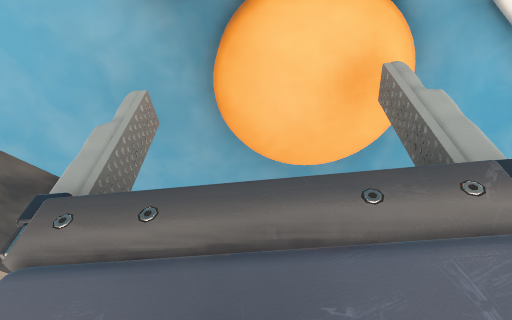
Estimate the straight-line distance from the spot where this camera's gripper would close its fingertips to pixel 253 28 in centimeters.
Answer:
3.9

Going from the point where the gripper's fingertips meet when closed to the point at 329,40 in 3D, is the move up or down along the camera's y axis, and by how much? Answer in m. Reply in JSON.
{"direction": "up", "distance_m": 0.028}

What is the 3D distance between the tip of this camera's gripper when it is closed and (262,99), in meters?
0.023

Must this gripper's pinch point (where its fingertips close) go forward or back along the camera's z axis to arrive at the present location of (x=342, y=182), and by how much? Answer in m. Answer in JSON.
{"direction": "back", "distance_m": 0.085}

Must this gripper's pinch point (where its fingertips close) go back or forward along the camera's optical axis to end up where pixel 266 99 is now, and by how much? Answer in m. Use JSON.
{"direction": "forward", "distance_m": 0.022}

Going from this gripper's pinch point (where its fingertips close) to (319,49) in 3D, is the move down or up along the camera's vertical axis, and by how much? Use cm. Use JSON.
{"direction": "up", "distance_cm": 2.4}

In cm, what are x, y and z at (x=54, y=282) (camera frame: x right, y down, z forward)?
(-3.9, 2.4, 6.3)

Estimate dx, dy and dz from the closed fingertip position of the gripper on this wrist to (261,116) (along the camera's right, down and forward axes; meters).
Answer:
(-0.001, 0.006, 0.030)

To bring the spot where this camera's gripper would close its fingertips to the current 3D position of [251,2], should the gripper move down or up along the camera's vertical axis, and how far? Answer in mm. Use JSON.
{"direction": "up", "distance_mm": 52}

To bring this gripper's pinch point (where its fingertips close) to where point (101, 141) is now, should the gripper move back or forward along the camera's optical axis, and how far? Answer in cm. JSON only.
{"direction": "back", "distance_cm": 3.5}

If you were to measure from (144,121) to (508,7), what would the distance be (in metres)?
0.205

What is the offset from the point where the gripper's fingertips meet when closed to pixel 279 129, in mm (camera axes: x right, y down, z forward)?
(10, 14, 33)

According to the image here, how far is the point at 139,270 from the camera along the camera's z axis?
0.063 metres

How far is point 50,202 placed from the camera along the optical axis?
0.271ft

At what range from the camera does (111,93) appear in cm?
22.9

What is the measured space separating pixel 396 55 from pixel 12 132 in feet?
0.901

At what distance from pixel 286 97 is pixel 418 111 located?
7.6cm

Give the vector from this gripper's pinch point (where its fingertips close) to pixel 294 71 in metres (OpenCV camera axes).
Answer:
(0.016, -0.014, 0.011)

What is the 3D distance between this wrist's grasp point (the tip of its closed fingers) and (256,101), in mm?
26

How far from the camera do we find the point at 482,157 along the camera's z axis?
9.3 cm
